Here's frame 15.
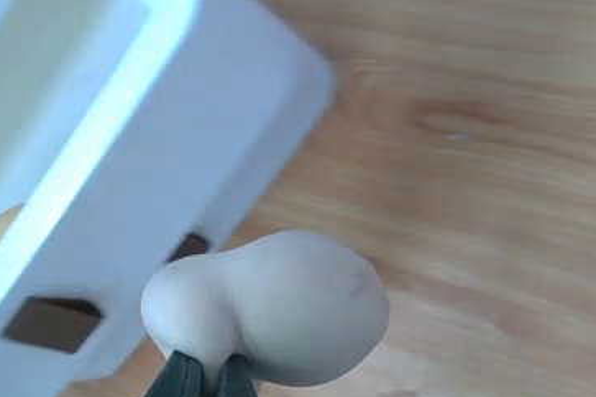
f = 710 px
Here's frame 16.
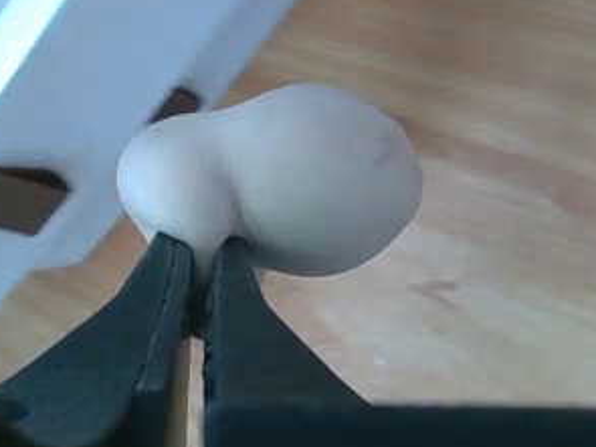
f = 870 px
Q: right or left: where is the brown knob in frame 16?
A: Left
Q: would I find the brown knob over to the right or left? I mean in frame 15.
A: Left
